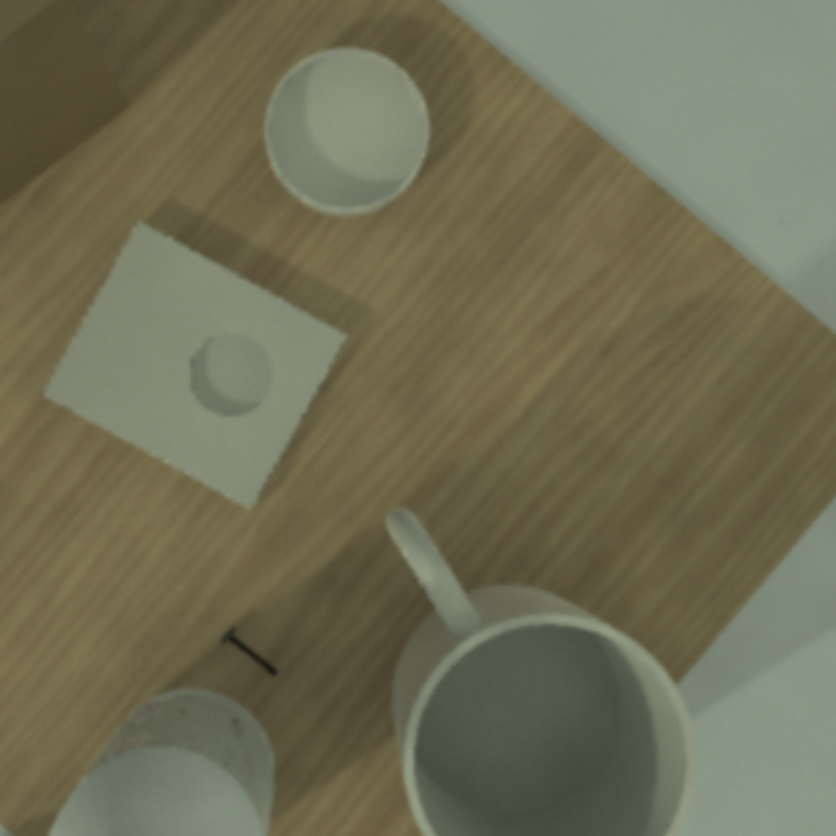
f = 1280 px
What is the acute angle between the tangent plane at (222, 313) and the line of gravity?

90 deg

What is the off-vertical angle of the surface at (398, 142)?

90 deg

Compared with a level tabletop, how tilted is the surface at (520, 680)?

0 deg

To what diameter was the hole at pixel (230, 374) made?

3 centimeters

